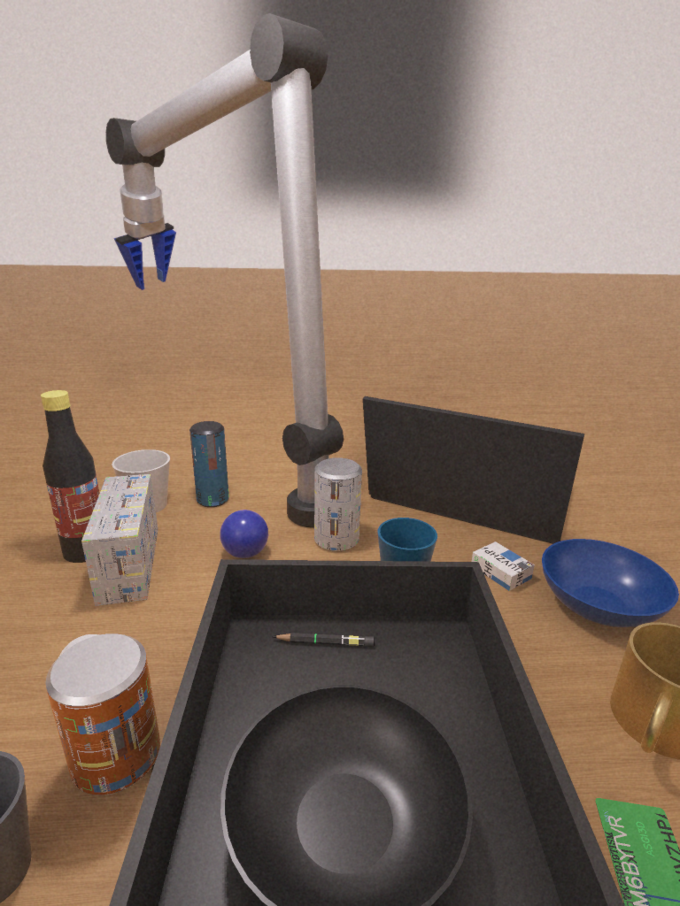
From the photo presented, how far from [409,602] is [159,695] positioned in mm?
289

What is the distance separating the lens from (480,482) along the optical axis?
2.591 feet

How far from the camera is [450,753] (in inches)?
16.92

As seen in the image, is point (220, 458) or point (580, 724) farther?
point (220, 458)

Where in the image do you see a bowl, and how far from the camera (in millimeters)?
[346, 802], 432 millimeters

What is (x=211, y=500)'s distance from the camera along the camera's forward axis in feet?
2.828

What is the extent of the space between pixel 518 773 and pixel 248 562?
0.336m

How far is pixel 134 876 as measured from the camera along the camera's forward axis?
0.321 meters

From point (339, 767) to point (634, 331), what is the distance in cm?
245.6

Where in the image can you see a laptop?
(471, 467)

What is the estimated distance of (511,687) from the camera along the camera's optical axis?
480 mm

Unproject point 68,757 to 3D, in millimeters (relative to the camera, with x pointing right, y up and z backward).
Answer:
(-217, -244, -426)

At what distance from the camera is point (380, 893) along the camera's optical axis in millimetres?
371

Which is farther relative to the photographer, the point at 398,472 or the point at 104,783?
the point at 398,472

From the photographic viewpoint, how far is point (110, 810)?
42.9 centimetres

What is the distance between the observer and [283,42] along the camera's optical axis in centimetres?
59.2

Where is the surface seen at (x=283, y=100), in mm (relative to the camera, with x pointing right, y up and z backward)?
(-67, 418, -632)

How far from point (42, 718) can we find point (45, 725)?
0.010 m

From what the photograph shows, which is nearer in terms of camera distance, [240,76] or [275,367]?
[240,76]
